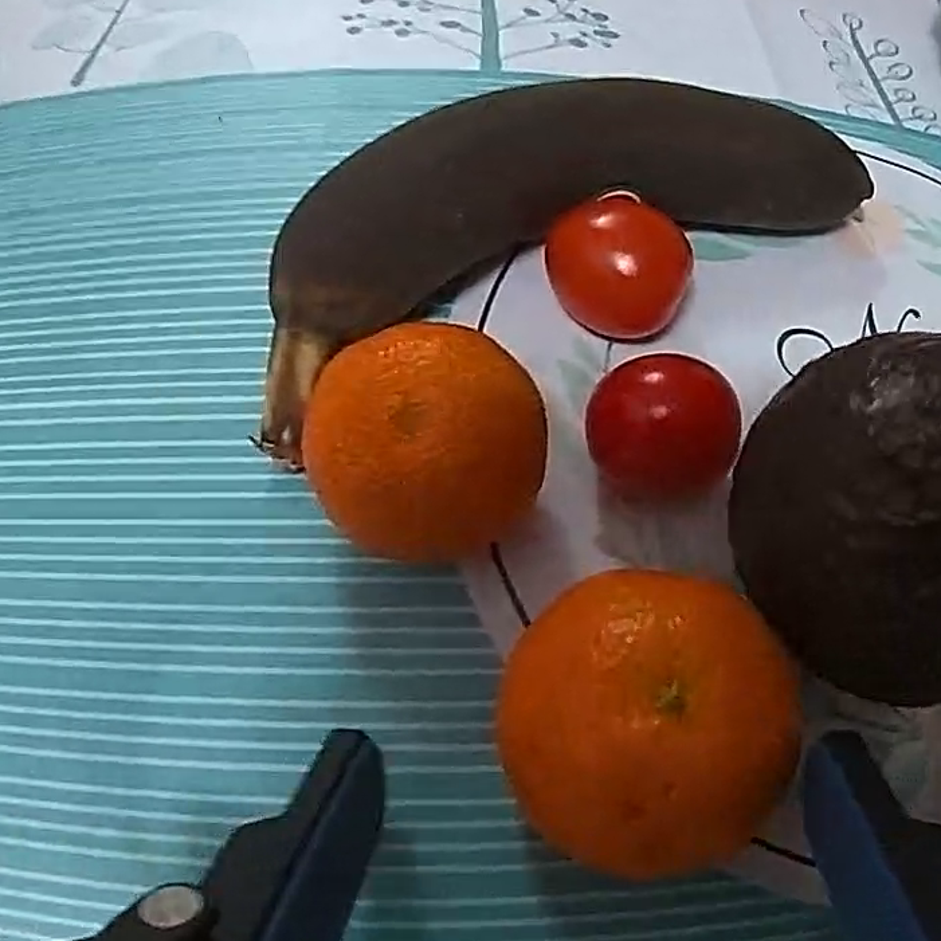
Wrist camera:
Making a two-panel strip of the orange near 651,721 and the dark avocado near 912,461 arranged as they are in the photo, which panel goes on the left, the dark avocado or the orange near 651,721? the orange
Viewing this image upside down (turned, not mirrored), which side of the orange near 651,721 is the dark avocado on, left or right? left
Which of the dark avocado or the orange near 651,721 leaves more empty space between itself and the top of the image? the orange
